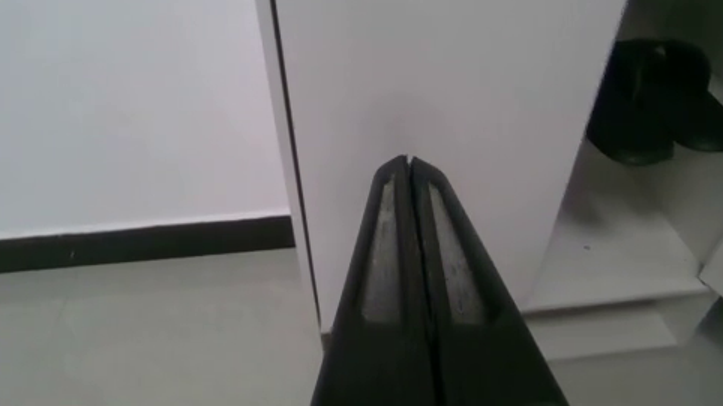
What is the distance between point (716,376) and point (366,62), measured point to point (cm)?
56.5 centimeters.
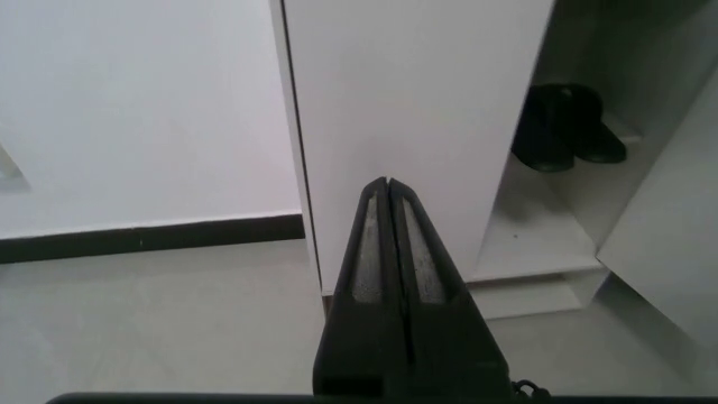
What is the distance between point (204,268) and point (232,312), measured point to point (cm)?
11.6 centimeters.
